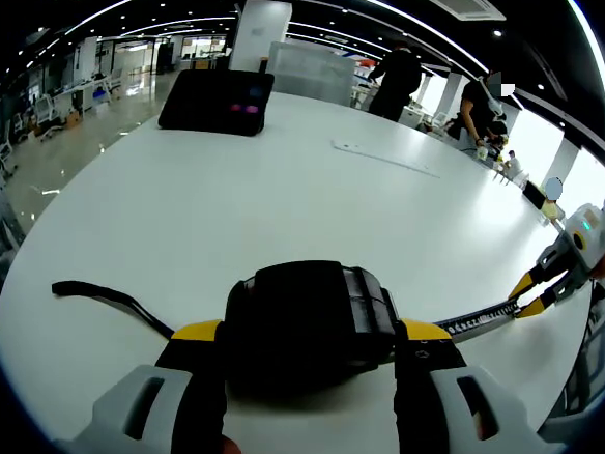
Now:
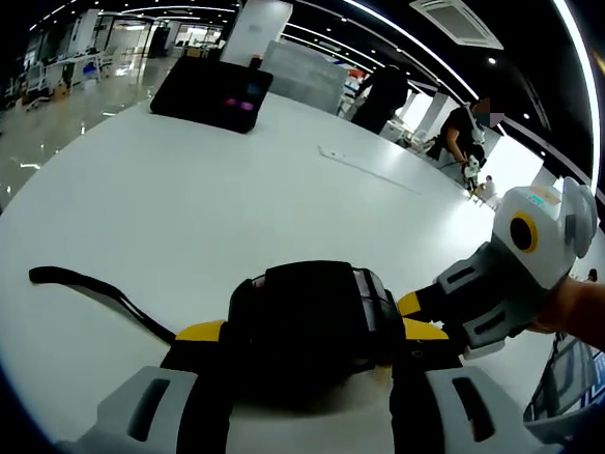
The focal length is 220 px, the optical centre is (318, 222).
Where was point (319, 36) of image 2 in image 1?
[324, 31]
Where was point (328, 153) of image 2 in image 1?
[342, 146]
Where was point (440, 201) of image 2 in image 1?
[464, 183]
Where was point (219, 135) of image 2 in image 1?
[228, 141]
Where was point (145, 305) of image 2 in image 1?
[156, 310]
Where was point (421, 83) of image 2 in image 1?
[433, 65]
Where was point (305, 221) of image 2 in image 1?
[316, 216]
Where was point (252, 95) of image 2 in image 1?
[255, 98]
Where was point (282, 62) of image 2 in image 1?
[289, 62]
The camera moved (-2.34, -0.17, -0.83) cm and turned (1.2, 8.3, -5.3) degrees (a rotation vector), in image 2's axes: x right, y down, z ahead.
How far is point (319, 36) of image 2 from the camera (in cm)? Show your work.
In image 1: (324, 31)
Lens distortion: too large to triangulate
Estimated depth: about 451.6 cm
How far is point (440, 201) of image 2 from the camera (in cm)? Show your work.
In image 1: (464, 183)
Lens distortion: too large to triangulate
Estimated depth: about 64.6 cm
